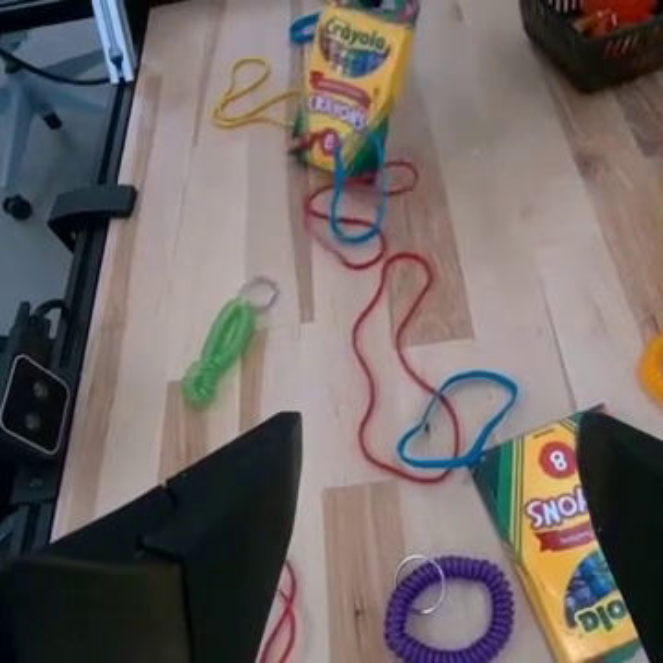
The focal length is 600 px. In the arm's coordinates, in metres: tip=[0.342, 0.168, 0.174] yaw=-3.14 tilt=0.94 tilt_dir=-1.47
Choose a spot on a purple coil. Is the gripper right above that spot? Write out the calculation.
Purple coil: pixel (479, 571)
Where the gripper would land: (462, 602)
Error right in the image: about 0.008 m
Error up in the image: about 0.012 m
Image right, in the arm's axes = (cos(yaw), sin(yaw)) = (cos(-3.14), sin(-3.14)) = (-1.000, -0.002)
Image up, in the arm's axes = (-sin(yaw), cos(yaw)) = (0.002, -1.000)
Move = error right * image right + error up * image up = 0.008 * (-1.000, -0.002) + 0.012 * (0.002, -1.000) = (-0.008, -0.012) m
New position = tip + move = (0.342, 0.168) + (-0.008, -0.012) = (0.334, 0.156) m
Distance to move = sqrt((-0.008)^2 + (-0.012)^2) = 0.014 m
Lined up (within 0.02 m)? 0.014 < 0.02, so yes
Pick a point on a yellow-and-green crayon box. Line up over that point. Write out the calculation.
Yellow-and-green crayon box: pixel (360, 52)
Where the gripper would land: (462, 602)
Error right in the image: about -0.040 m
Error up in the image: about 0.300 m
Image right, in the arm's axes = (cos(yaw), sin(yaw)) = (cos(-3.14), sin(-3.14)) = (-1.000, -0.002)
Image up, in the arm's axes = (-sin(yaw), cos(yaw)) = (0.002, -1.000)
Move = error right * image right + error up * image up = -0.040 * (-1.000, -0.002) + 0.300 * (0.002, -1.000) = (0.041, -0.300) m
New position = tip + move = (0.342, 0.168) + (0.041, -0.300) = (0.383, -0.132) m
Distance to move = sqrt(0.041^2 + (-0.300)^2) = 0.303 m
Lined up before moving (within 0.02 m)? 0.303 >= 0.02, so no
